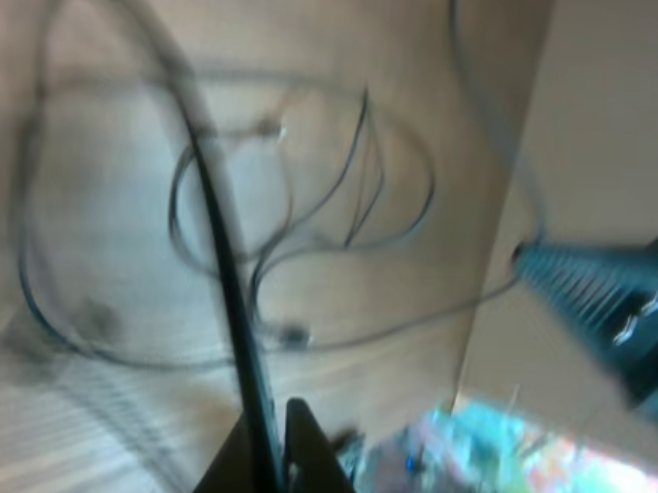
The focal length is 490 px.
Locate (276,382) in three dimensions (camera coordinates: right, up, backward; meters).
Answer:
(-0.054, -0.138, -0.495)

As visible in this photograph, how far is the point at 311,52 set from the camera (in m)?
0.419

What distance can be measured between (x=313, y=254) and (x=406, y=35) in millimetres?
257

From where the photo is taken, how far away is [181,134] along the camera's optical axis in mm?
332

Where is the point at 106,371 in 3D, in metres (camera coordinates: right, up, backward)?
(-0.155, -0.087, -0.328)

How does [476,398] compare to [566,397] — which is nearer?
[566,397]

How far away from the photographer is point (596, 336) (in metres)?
0.260

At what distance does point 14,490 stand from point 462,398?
0.849 metres

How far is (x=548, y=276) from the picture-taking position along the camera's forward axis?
26.6 centimetres

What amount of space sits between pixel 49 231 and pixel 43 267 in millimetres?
22

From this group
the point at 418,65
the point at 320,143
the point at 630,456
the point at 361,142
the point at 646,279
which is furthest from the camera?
the point at 630,456

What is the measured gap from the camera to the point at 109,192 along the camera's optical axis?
11.75 inches

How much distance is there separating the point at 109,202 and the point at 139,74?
83 millimetres

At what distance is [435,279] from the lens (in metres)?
0.759

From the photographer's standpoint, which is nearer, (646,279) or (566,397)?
(646,279)

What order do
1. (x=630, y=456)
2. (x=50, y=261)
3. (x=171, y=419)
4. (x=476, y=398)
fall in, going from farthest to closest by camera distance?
(x=476, y=398) > (x=630, y=456) > (x=171, y=419) > (x=50, y=261)

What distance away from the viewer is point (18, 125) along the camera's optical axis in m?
0.247

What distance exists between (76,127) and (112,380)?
17.6 centimetres

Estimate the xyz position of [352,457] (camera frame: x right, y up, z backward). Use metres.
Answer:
(0.029, -0.273, -0.637)

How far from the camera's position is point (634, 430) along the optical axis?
2.751ft

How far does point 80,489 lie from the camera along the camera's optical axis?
33.2 cm

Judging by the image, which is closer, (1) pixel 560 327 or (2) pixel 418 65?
(2) pixel 418 65
